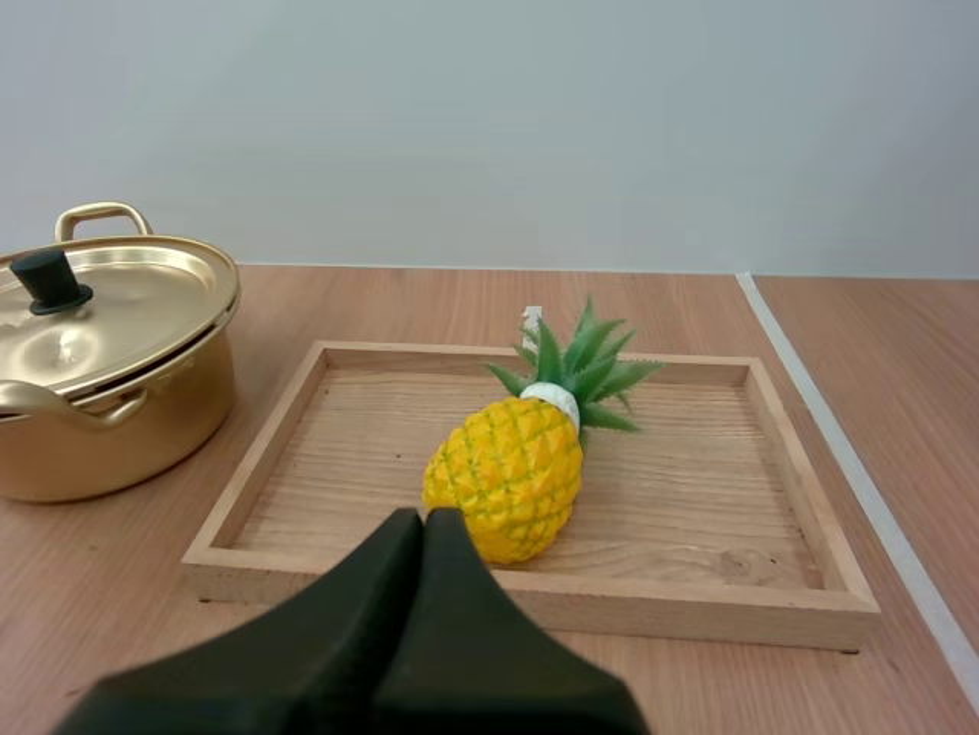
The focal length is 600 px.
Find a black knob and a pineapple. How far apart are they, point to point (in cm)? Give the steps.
Black knob: at (46, 274), depth ≈ 27.5 cm
Pineapple: at (508, 467), depth ≈ 21.5 cm
Gap across the image ≈ 22.9 cm
Depth gap = 27.5 - 21.5 = 6.0 cm
Straight-line distance = √(gap across the image² + depth gap²) = √(22.9² + 6.0²) = 23.7 cm
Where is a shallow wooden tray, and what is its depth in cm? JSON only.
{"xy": [701, 535], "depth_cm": 25.5}
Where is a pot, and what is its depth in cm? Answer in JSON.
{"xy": [117, 374], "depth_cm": 24.6}
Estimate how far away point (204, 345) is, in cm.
27.9
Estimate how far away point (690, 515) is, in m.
0.26
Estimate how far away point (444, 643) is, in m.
0.06
